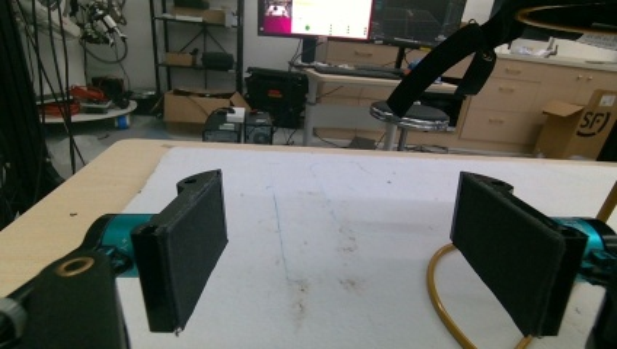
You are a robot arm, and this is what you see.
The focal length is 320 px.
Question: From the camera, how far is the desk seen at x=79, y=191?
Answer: 349 mm

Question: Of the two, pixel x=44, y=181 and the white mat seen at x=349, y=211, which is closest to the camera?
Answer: the white mat seen at x=349, y=211

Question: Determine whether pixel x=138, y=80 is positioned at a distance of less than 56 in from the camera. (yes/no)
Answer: no

